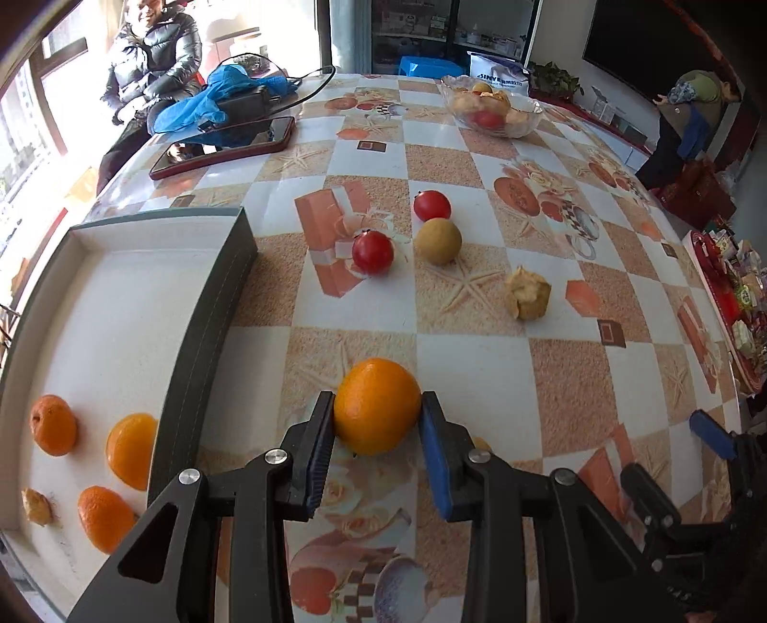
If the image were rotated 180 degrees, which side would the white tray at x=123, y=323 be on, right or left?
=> Right.
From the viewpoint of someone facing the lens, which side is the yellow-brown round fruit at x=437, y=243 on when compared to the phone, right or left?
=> Left.
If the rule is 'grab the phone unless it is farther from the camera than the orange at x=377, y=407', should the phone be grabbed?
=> No.
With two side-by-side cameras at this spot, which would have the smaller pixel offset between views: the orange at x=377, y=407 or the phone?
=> The phone.
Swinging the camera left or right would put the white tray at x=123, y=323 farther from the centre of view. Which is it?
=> Right.
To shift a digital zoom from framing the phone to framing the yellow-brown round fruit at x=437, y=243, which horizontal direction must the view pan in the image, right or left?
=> Right.
